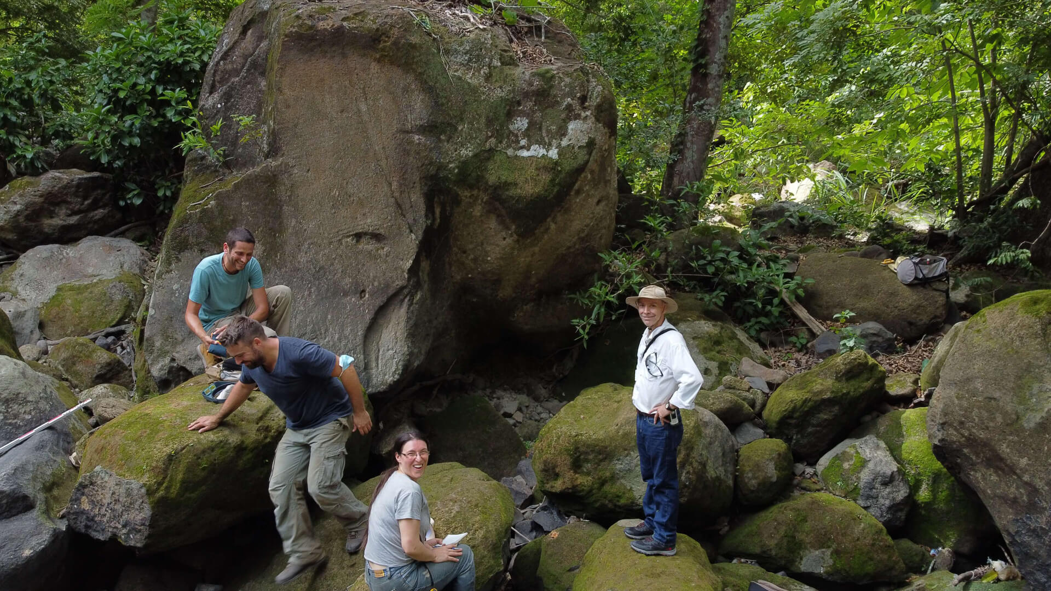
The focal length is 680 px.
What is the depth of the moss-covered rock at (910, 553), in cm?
470.3
